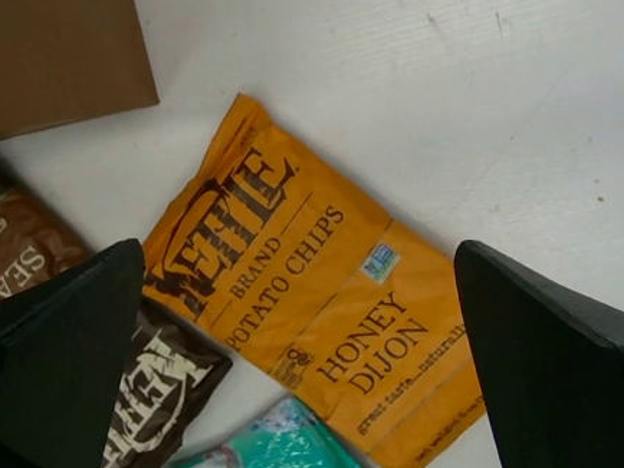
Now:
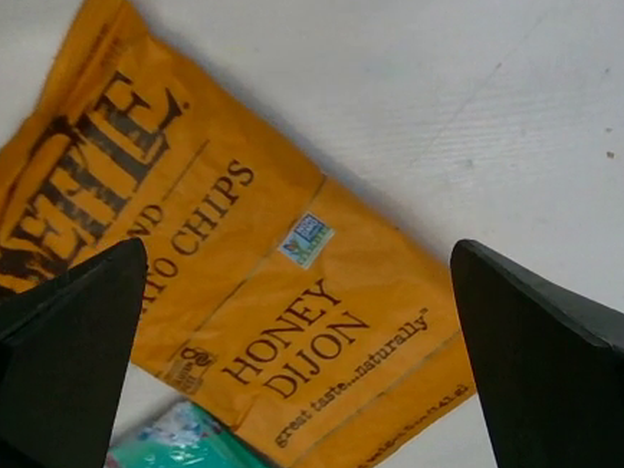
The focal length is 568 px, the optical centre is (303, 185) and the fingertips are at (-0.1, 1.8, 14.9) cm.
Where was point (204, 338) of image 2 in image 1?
[305, 340]
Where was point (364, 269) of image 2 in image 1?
[422, 284]
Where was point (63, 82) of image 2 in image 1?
[216, 156]
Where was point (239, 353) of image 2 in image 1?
[330, 355]
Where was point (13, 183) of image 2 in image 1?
[176, 225]
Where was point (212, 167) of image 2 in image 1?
[315, 210]
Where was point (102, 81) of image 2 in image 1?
[242, 154]
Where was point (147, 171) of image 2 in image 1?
[270, 214]
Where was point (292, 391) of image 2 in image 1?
[370, 387]
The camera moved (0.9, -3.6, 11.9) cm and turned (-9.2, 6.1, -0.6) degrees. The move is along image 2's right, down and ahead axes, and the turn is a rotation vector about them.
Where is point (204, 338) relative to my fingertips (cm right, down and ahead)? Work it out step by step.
In image 1: (305, 340)
Lens distortion: small
With the camera's turn undone = (305, 340) rotated by (9.2, -6.1, 0.6) degrees = (244, 246)
Disparity in y = 246 - 338 = -92 px
Pixels from centre = 246 - 185 = 61 px
Depth = (focal length × move down - pixels from centre × move ahead) / disparity = (568 × (-3.6) - 61 × 11.9) / (-92) = (-2044.8 - 725.9) / (-92) = -2770.7 / (-92) = 30.1 cm
Right of the camera = (x - centre x) × depth / focal length = (204 - 303) × 30.1 / 568 = -5.2 cm
Down from the camera = (y - centre y) × depth / focal length = (338 - 185) × 30.1 / 568 = 8.1 cm
From the fingertips = (right, down, depth) - fingertips = (-5.2, 8.1, 30.1) - (-0.1, 1.8, 14.9) = (-5.1, 6.3, 15.2) cm
Between the fingers? no
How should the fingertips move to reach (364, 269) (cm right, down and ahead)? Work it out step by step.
In image 1: (422, 284)
Lens distortion: small
With the camera's turn undone = (422, 284) rotated by (9.2, -6.1, 0.6) degrees = (358, 192)
Disparity in y = 192 - 269 = -77 px
Pixels from centre = 192 - 185 = 7 px
Depth = (focal length × move down - pixels from centre × move ahead) / disparity = (568 × (-3.6) - 7 × 11.9) / (-77) = (-2044.8 - 83.3) / (-77) = -2128.1 / (-77) = 27.6 cm
Right of the camera = (x - centre x) × depth / focal length = (364 - 303) × 27.6 / 568 = 3.0 cm
Down from the camera = (y - centre y) × depth / focal length = (269 - 185) × 27.6 / 568 = 4.1 cm
From the fingertips = (right, down, depth) - fingertips = (3.0, 4.1, 27.6) - (-0.1, 1.8, 14.9) = (3.1, 2.3, 12.7) cm
Between the fingers? no
